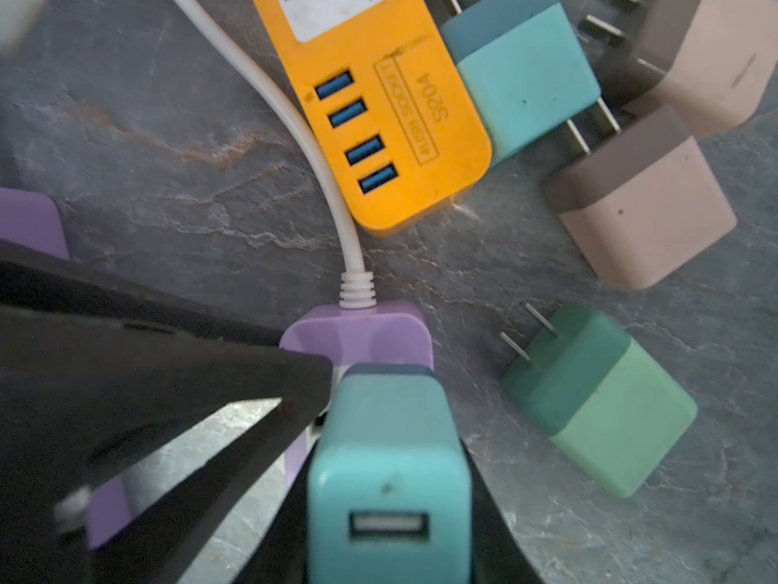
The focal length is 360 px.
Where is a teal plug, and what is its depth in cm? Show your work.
Location: (513, 44)
Endpoints: (461, 76), (570, 25)
Size in the image = sqrt((570 - 461)^2 + (76 - 25)^2) = 120 px
Real size ≈ 3.8 cm
Distance from the camera = focal length * real size / size in the image = 360 * 3.8 / 120 = 11.4 cm
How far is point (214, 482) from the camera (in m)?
0.085
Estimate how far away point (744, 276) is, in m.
0.141
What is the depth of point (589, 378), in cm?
11.5
